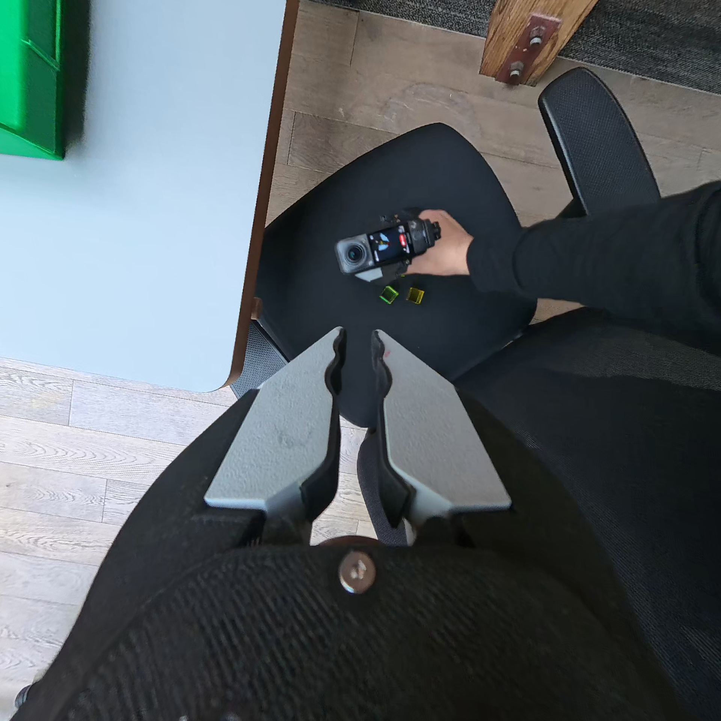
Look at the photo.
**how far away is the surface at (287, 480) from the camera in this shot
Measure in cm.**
6.8 centimetres

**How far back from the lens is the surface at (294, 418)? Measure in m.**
0.085 metres

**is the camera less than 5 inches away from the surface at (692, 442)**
No

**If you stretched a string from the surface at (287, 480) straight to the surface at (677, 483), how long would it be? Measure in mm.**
340 millimetres

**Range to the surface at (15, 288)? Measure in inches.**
10.6 inches

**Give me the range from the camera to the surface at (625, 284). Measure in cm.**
27.7 centimetres

